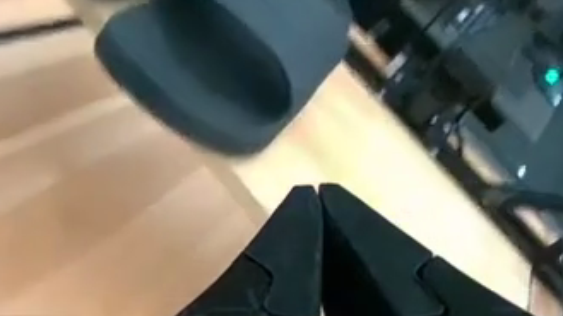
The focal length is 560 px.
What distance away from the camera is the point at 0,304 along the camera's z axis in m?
0.31

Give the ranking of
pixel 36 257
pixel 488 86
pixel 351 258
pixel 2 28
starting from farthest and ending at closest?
pixel 488 86
pixel 2 28
pixel 36 257
pixel 351 258

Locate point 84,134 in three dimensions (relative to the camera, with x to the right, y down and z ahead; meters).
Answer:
(-0.159, -0.019, 0.439)

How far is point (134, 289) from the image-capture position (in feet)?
1.25

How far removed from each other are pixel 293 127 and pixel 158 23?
0.11 metres

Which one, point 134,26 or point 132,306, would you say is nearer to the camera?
point 134,26

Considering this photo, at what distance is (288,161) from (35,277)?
0.17 meters

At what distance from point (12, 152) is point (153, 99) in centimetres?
18.6

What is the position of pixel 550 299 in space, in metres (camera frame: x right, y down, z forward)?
(0.361, 0.190, 0.782)

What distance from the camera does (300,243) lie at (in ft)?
0.26

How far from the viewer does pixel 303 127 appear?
339 millimetres

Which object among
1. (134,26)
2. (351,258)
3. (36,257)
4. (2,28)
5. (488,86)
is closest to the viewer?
(351,258)

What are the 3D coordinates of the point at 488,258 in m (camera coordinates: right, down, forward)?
(0.140, 0.068, 0.391)

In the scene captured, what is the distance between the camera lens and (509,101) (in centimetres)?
105.9

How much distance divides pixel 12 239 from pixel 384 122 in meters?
0.27

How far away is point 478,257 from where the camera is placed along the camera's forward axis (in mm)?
383

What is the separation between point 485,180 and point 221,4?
0.65 meters

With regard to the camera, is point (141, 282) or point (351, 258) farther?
point (141, 282)

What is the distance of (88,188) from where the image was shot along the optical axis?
0.41 m

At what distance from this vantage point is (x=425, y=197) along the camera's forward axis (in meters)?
0.39

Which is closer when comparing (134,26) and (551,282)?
(134,26)

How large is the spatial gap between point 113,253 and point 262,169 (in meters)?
0.16

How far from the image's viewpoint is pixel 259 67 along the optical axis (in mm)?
269
